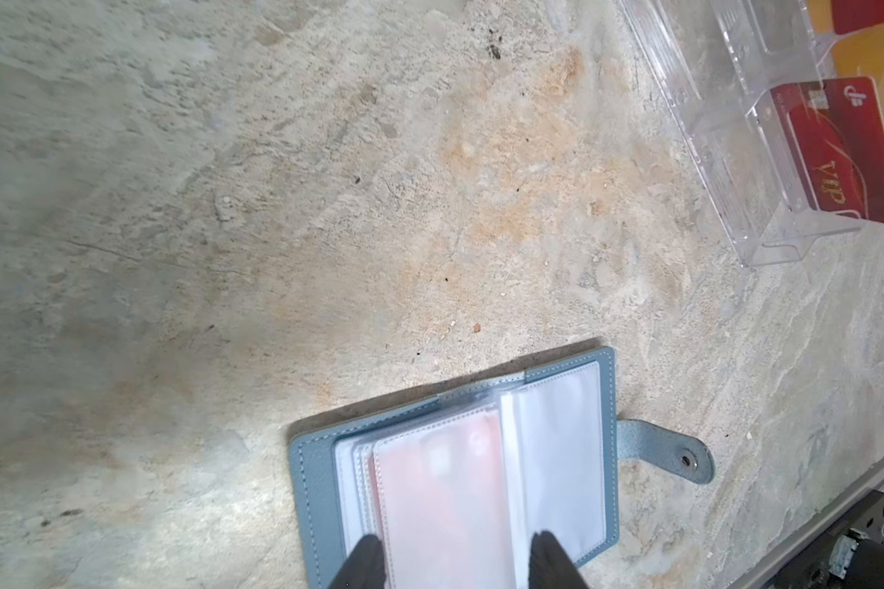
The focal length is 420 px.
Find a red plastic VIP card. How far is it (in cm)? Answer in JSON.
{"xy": [829, 111], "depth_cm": 22.1}
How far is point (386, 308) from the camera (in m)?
0.163
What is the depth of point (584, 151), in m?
0.207
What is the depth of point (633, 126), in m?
0.222
